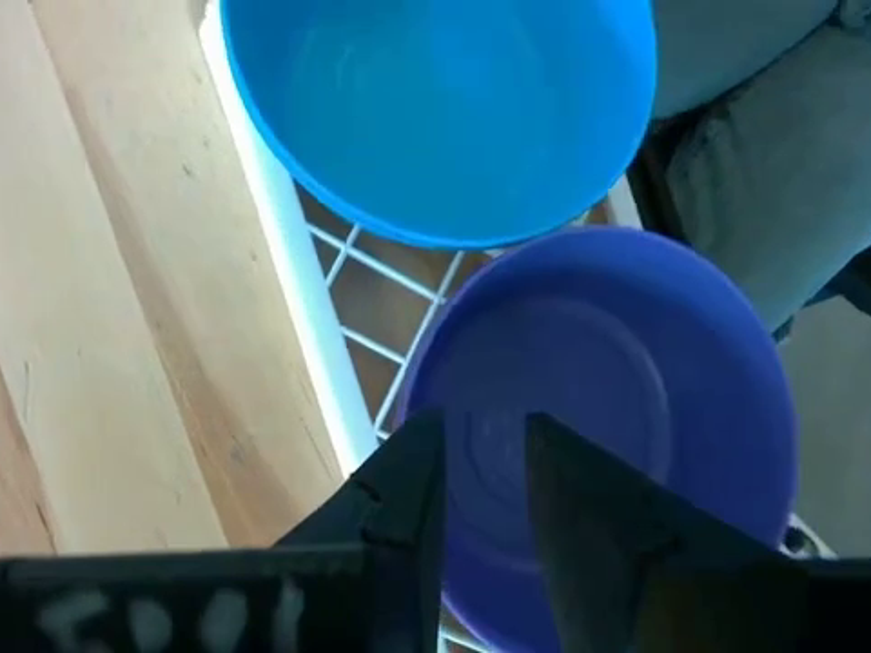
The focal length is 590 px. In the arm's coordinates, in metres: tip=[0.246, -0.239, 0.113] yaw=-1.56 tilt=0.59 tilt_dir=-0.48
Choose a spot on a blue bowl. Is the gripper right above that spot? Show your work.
Blue bowl: at (452, 111)
Where the gripper would land: (380, 433)
Error right in the picture ≈ 0.016 m
Error up in the picture ≈ 0.106 m
Picture right, in the arm's axes = (cos(yaw), sin(yaw)) = (cos(-1.56), sin(-1.56)) = (0.011, -1.000)
Picture up, in the arm's axes = (-sin(yaw), cos(yaw)) = (1.000, 0.011)
Move = error right × picture right + error up × picture up = 0.016 × (0.011, -1.000) + 0.106 × (1.000, 0.011) = (0.106, -0.015) m
Goal = tip + move = (0.246, -0.239) + (0.106, -0.015) = (0.352, -0.254) m
Distance to move = √(0.106² + (-0.015)²) = 0.107 m
Lined up (within 0.02 m)? 0.107 ≥ 0.02, so no
